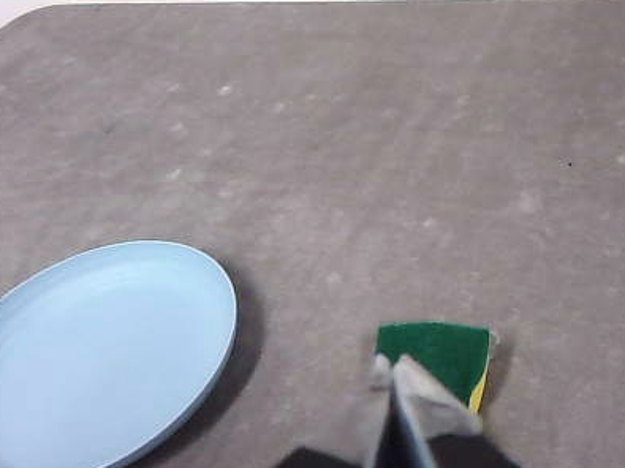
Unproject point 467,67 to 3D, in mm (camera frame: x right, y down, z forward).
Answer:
(152, -164, 689)

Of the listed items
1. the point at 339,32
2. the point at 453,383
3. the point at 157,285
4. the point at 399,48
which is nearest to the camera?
the point at 453,383

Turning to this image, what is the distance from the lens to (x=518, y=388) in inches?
16.02

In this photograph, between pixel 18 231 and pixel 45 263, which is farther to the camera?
pixel 18 231

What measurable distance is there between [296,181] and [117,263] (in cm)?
15.8

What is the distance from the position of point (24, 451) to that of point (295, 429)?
167 mm

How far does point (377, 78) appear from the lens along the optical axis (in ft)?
2.336

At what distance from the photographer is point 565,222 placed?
49.8cm

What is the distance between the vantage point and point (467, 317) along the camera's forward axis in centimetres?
45.6

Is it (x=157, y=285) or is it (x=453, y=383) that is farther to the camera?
(x=157, y=285)

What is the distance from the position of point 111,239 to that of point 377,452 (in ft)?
1.767

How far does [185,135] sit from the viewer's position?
2.332 feet

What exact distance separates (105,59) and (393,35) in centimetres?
34.9

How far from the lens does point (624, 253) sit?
462 millimetres

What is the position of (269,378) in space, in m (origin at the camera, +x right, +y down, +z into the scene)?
(-0.027, 0.093, 0.460)

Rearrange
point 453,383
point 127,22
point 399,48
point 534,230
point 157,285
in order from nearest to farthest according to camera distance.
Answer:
1. point 453,383
2. point 534,230
3. point 157,285
4. point 399,48
5. point 127,22

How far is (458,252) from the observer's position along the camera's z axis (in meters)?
0.502

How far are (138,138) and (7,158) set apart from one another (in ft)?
0.445

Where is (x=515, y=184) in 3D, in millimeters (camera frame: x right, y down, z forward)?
(157, -39, 542)

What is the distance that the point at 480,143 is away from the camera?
0.593m

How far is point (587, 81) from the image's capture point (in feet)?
2.043

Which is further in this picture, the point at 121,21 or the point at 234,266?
the point at 121,21

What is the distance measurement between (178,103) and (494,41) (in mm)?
332
